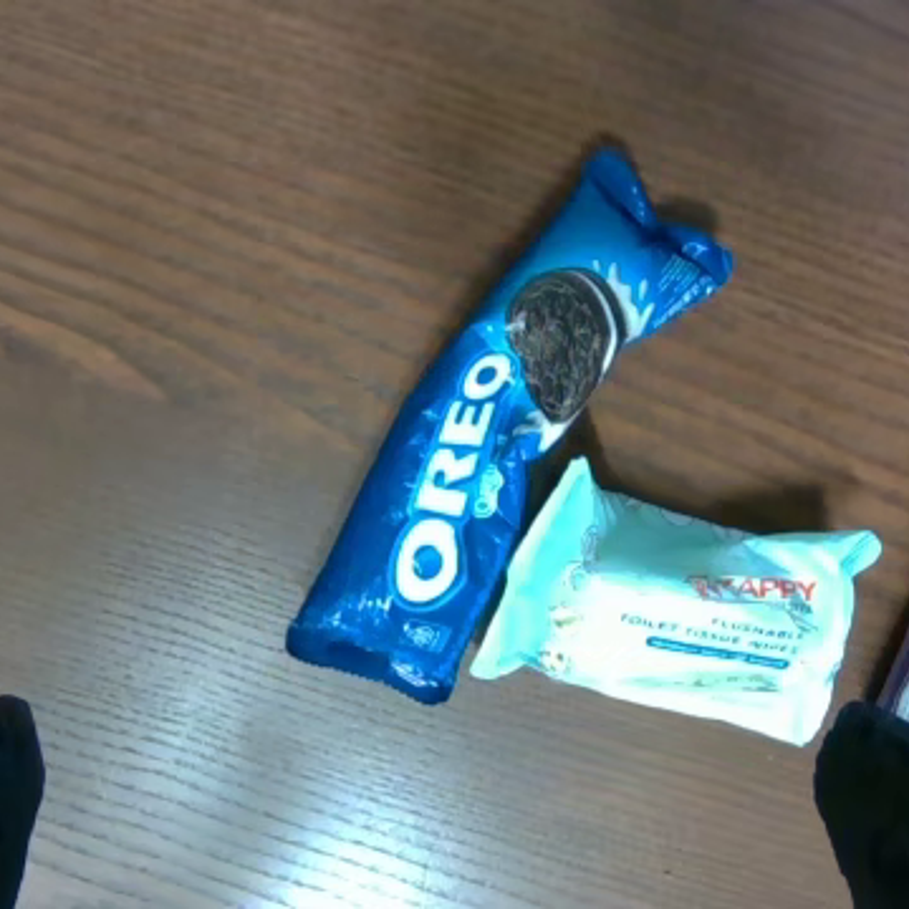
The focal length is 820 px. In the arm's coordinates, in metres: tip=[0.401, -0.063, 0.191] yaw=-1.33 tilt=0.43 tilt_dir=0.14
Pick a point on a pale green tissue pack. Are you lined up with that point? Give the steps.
Pale green tissue pack: pixel (680, 614)
Going straight down, the gripper lands at: (399, 542)
Offset right in the picture: about 0.090 m
Offset up in the picture: about -0.021 m
Picture right, in the arm's axes = (cos(yaw), sin(yaw)) = (cos(-1.33), sin(-1.33)) = (0.238, -0.971)
Picture up, in the arm's axes = (-sin(yaw), cos(yaw)) = (0.971, 0.238)
Move = offset right * picture right + offset up * picture up = 0.090 * (0.238, -0.971) + (-0.021) * (0.971, 0.238) = (0.001, -0.092) m
New position = tip + move = (0.401, -0.063) + (0.001, -0.092) = (0.402, -0.155) m
Distance to move = sqrt(0.001^2 + (-0.092)^2) = 0.092 m
Lined up (within 0.02 m)? 0.092 >= 0.02, so no
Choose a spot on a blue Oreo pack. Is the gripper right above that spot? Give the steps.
Blue Oreo pack: pixel (617, 268)
Going straight down, the gripper lands at: (399, 542)
Offset right in the picture: about 0.068 m
Offset up in the picture: about 0.089 m
Picture right, in the arm's axes = (cos(yaw), sin(yaw)) = (cos(-1.33), sin(-1.33)) = (0.238, -0.971)
Picture up, in the arm's axes = (-sin(yaw), cos(yaw)) = (0.971, 0.238)
Move = offset right * picture right + offset up * picture up = 0.068 * (0.238, -0.971) + 0.089 * (0.971, 0.238) = (0.103, -0.045) m
New position = tip + move = (0.401, -0.063) + (0.103, -0.045) = (0.504, -0.108) m
Distance to move = sqrt(0.103^2 + (-0.045)^2) = 0.112 m
Lined up (within 0.02 m)? 0.112 >= 0.02, so no
